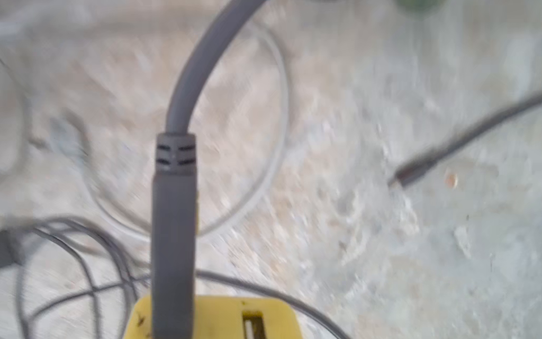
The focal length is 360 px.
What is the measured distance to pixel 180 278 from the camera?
0.243ft

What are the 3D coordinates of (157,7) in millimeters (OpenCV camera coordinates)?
(-119, -157, 355)

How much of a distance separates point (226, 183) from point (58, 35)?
262 millimetres

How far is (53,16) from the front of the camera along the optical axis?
0.38m

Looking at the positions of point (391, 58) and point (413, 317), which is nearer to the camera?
point (413, 317)

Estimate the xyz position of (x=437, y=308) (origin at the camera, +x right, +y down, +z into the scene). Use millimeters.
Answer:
(118, 95, 289)

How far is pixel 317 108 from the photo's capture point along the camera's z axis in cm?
31.7

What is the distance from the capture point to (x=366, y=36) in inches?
12.47

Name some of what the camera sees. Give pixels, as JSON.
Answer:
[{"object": "grey cable", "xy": [176, 222]}]

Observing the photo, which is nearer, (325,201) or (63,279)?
(325,201)

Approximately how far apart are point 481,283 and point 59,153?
15.75 inches

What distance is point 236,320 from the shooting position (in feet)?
0.29

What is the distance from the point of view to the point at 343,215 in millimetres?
306

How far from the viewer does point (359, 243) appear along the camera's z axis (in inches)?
11.88

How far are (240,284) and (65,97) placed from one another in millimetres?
269

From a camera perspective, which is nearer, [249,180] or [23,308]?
[249,180]

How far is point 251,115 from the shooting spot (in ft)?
1.07

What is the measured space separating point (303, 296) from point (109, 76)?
11.05 inches
